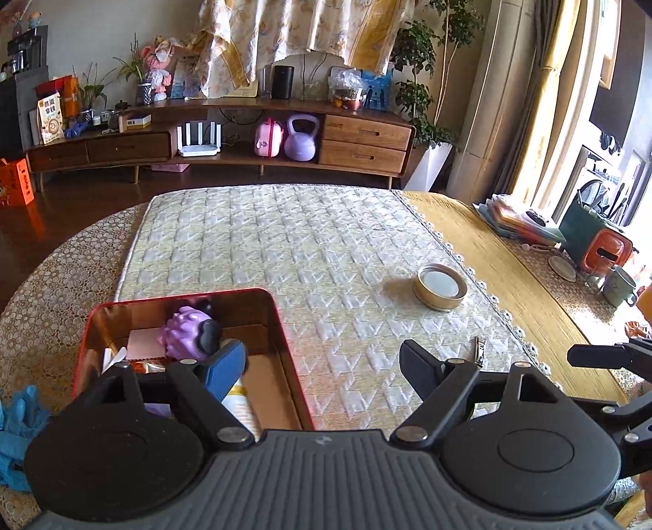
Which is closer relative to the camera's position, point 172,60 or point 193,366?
point 193,366

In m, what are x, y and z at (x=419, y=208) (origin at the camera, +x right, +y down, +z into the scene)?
(0.209, -0.136, 0.625)

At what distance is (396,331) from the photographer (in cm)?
34.6

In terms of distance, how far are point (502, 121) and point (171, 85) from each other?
1998 mm

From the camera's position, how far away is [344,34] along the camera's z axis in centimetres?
129.9

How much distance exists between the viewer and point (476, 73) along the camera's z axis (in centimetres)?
143.5

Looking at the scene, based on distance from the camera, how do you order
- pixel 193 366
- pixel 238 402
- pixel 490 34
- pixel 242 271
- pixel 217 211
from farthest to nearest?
pixel 490 34 > pixel 217 211 > pixel 242 271 > pixel 238 402 > pixel 193 366

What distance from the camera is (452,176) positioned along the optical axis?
182.7cm

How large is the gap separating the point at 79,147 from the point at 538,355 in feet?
7.076

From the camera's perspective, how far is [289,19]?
1238 mm

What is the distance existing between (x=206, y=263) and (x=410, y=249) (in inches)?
12.53

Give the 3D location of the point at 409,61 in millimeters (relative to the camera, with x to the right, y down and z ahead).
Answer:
(498, -1209, 1399)

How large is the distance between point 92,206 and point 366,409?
5.725 ft

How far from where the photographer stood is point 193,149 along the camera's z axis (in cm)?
155.7

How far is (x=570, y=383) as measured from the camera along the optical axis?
30.0 centimetres

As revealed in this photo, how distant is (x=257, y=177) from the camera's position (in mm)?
1719

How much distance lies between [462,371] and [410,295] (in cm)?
31.8

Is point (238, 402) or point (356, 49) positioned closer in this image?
point (238, 402)

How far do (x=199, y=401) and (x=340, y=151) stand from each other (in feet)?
5.490

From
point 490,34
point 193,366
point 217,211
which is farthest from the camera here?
point 490,34

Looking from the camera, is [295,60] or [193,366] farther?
[295,60]

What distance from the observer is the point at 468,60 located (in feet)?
4.554

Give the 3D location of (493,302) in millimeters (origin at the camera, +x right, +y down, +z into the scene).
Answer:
(260, 46, 413)
